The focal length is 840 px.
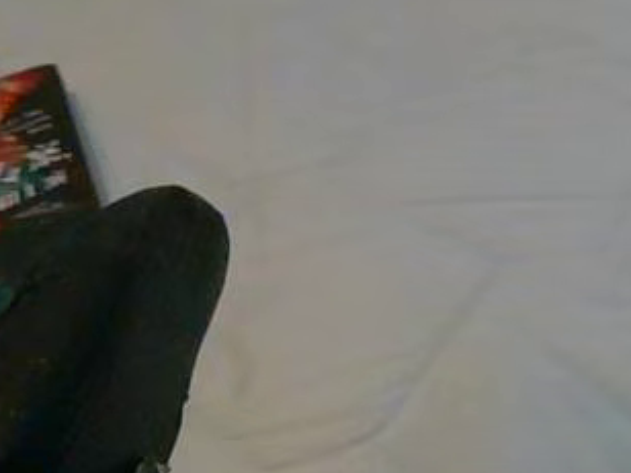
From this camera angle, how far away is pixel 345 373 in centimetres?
30.8

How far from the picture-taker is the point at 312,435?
0.296 meters

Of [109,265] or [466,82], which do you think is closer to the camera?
[109,265]

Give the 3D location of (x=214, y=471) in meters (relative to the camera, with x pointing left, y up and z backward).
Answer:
(0.033, -0.079, -0.293)

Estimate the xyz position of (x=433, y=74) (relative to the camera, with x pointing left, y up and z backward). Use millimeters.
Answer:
(-60, 82, -416)

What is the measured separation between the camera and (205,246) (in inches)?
3.89

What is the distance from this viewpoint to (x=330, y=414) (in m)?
0.299

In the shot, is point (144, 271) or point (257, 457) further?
point (257, 457)

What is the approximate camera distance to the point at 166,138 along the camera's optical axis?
0.417 metres

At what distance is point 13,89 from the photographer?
0.429 metres

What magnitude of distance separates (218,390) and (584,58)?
24.0 cm

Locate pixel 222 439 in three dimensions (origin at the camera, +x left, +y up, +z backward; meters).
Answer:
(0.031, -0.070, -0.300)

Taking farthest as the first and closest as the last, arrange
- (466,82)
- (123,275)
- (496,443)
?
(466,82) > (496,443) > (123,275)

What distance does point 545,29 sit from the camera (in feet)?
1.395

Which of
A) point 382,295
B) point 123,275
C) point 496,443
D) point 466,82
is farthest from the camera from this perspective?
point 466,82

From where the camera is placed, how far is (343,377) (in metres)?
0.307

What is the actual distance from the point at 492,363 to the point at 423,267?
0.051 m

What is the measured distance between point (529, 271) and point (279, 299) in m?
0.099

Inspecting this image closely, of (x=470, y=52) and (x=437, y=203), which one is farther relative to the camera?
(x=470, y=52)

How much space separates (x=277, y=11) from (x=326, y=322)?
229 millimetres

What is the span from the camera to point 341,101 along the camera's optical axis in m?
0.414

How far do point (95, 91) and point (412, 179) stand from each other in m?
0.189
